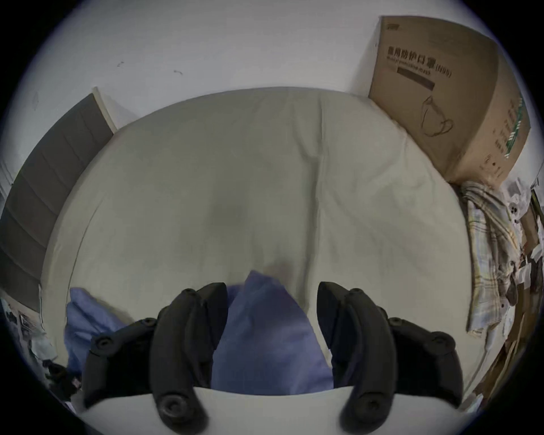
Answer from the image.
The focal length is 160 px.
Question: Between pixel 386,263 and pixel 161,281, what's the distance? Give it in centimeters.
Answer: about 28.5 cm

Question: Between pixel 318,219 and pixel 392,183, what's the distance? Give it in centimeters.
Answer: about 17.6 cm

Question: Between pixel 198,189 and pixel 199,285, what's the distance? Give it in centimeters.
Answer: about 14.7 cm

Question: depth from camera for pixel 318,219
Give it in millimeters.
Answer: about 201 mm

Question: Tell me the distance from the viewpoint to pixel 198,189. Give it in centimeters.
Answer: about 23.7 cm

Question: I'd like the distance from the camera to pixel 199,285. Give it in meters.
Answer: about 0.161 m

